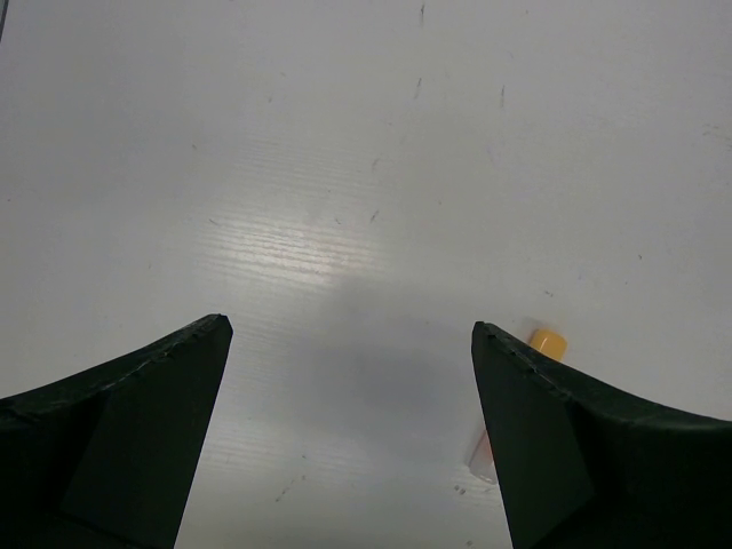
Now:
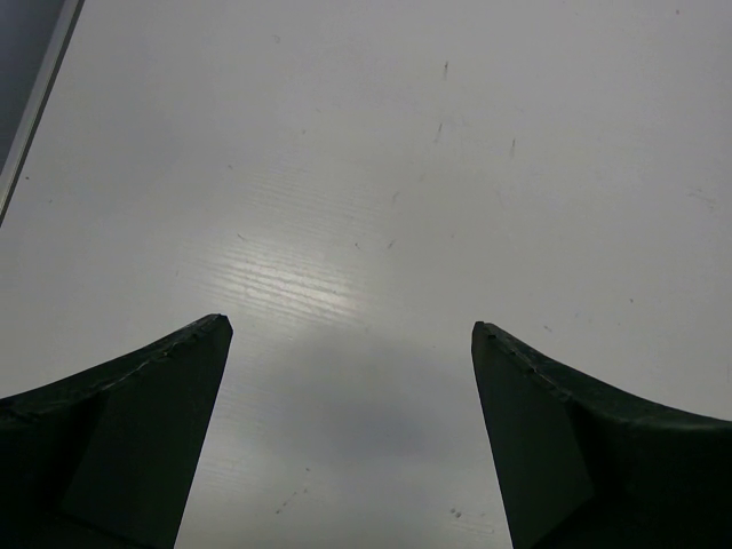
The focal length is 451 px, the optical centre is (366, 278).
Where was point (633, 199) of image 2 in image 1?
[639, 145]
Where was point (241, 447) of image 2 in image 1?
[235, 439]
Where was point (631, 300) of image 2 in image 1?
[640, 256]
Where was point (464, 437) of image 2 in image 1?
[465, 413]
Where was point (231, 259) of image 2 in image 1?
[205, 246]
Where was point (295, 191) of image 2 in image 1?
[267, 167]
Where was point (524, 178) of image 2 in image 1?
[516, 132]
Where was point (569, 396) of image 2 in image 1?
on the gripper
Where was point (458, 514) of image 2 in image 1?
[462, 490]
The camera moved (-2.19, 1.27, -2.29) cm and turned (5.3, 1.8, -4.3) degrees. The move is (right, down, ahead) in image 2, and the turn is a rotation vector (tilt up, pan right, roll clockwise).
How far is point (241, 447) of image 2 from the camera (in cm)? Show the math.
Match in image 1: (235, 439)
Lens distortion: small
With the camera's turn undone = (235, 439) rotated by (-5.3, -1.8, 4.3) degrees = (200, 478)
Shift in x = 200 - 241 = -41 px
Pixels from centre = 200 - 366 = -166 px
Depth = (focal length · move right - pixels from centre · move ahead) / shift = (451 · (-2.19) - (-166) · (-2.29)) / (-41) = (-987.69 - 380.14) / (-41) = -1367.83 / (-41) = 33.4 cm
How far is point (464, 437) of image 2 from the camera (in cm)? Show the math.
Match in image 1: (465, 413)
Lens distortion: small
With the camera's turn undone = (465, 413) rotated by (-5.3, -1.8, 4.3) degrees = (441, 466)
Shift in y = 466 - 437 = 29 px
Pixels from centre = 466 - 278 = 188 px
Depth = (focal length · move down - pixels from centre · move ahead) / shift = (451 · 1.27 - 188 · (-2.29)) / 29 = (572.77 - (-430.52)) / 29 = 1003.29 / 29 = 34.6 cm
